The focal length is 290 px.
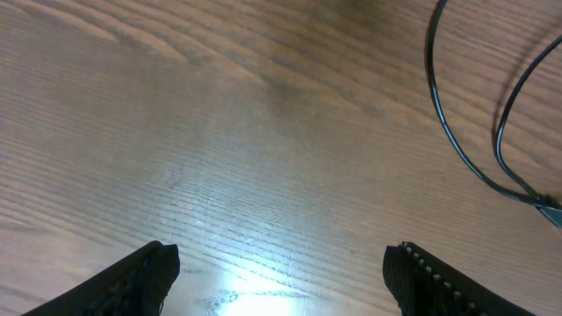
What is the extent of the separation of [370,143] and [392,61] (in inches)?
2.96

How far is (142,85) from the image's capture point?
0.246 meters

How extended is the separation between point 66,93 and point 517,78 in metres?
0.404

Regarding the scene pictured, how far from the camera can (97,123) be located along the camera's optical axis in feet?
0.815

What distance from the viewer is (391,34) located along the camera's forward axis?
0.251 meters

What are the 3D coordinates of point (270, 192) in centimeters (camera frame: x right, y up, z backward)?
(-1.2, -3.1, -26.2)

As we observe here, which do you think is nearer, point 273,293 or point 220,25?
point 220,25

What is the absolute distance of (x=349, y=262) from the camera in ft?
0.896

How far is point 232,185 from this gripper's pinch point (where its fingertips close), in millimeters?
171

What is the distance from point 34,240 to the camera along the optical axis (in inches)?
10.14

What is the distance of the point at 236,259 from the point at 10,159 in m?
0.219

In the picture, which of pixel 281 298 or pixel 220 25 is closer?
pixel 220 25

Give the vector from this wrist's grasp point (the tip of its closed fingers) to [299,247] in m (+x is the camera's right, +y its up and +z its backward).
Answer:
(0.015, -0.051, -0.174)

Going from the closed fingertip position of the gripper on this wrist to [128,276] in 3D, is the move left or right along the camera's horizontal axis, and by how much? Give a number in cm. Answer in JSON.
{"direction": "left", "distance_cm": 4.1}

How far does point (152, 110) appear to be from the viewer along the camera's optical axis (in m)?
0.249

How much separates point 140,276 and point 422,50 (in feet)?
0.893

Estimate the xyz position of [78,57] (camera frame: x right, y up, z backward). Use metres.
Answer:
(-0.176, 0.087, -0.241)

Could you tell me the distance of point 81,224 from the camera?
0.258 m

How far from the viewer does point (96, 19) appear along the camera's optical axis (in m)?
0.239

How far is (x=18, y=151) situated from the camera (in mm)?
248

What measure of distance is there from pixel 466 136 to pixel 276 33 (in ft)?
0.651

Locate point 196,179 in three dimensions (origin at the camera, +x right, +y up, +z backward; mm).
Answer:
(-79, -19, -258)

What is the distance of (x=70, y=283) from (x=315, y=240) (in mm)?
233

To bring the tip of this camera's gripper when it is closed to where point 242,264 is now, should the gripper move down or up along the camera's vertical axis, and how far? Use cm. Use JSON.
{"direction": "down", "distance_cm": 6.7}
